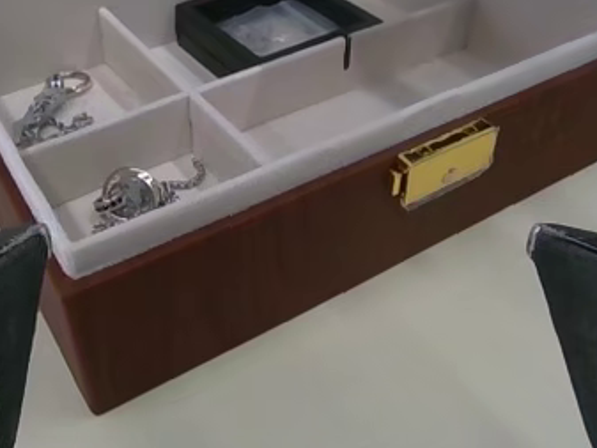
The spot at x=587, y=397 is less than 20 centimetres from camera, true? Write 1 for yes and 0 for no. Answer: 1
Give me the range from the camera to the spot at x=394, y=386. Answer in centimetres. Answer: 19.5 centimetres
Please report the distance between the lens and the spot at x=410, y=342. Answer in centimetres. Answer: 20.6 centimetres
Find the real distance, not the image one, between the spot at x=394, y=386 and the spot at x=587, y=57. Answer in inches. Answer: 4.9 inches
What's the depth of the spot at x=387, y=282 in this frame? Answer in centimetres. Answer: 22.3 centimetres
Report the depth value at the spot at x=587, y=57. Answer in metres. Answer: 0.230 metres
